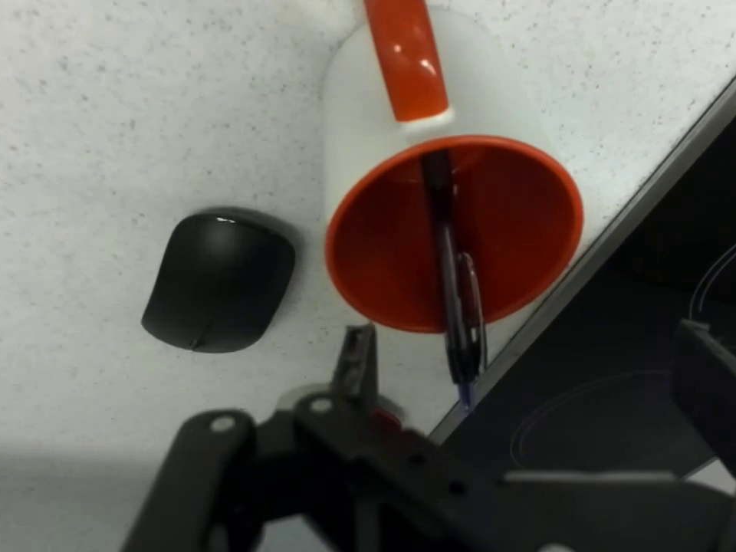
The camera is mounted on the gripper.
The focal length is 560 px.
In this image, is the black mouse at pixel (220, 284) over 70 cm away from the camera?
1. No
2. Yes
1.
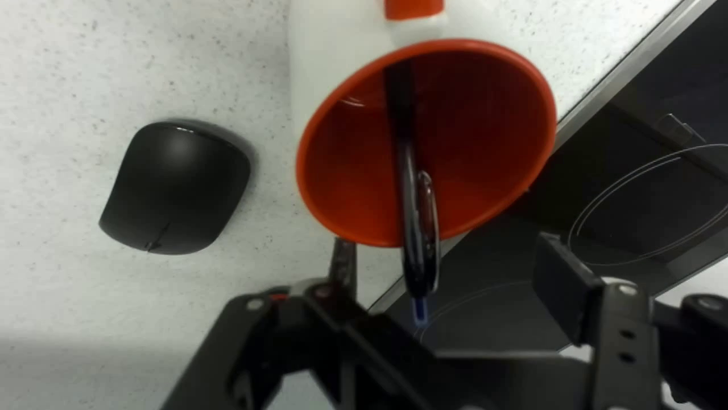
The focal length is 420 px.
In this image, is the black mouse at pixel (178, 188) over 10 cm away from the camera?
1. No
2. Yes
2.
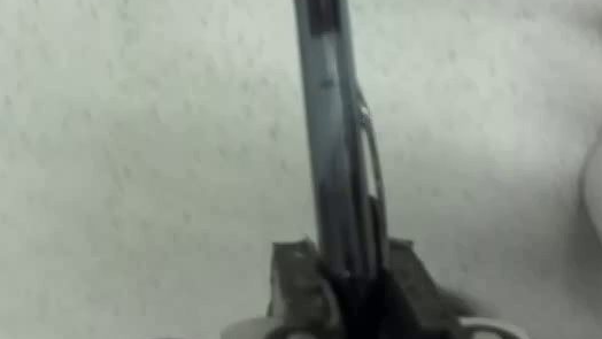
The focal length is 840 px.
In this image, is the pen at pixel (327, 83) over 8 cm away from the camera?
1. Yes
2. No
1.
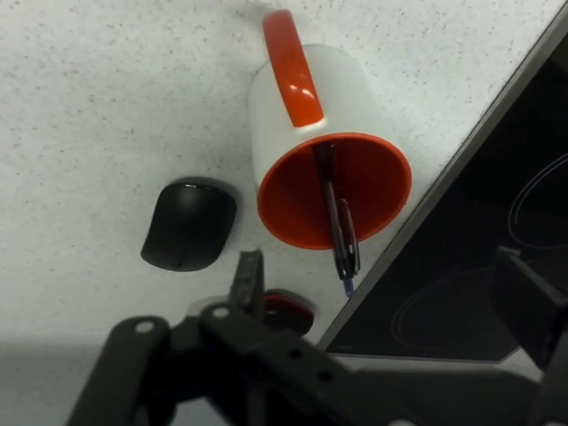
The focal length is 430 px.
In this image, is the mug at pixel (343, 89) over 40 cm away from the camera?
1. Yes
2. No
2.
